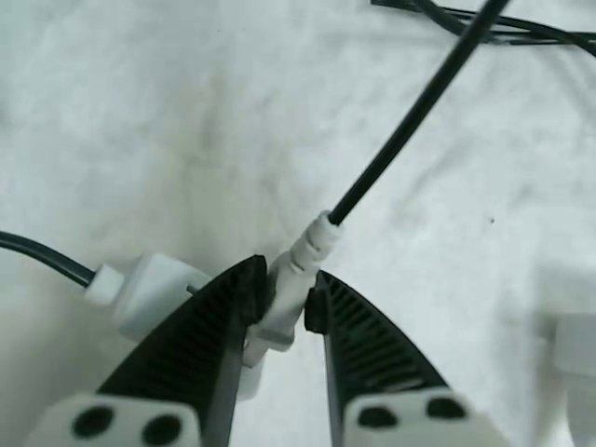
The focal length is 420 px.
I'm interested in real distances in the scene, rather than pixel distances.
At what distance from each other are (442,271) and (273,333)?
0.071m

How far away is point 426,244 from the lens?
0.531 ft

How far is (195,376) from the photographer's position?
0.292 feet

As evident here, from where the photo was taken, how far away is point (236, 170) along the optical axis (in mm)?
166

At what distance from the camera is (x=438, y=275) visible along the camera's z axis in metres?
0.161

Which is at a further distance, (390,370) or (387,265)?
(387,265)

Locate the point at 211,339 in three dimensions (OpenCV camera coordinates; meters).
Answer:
(-0.019, 0.029, 0.102)

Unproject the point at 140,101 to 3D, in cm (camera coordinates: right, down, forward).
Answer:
(-6.0, -4.6, 16.8)

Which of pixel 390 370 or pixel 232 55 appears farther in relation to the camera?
pixel 232 55

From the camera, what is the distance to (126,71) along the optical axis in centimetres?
16.9

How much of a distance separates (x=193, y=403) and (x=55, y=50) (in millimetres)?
154

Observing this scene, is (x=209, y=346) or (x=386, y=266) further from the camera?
(x=386, y=266)

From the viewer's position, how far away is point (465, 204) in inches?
6.44

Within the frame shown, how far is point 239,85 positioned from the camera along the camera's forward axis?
6.64 inches

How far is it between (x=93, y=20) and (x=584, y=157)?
0.665 feet

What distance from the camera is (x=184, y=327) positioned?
10.6cm

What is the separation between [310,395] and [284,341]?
36 millimetres
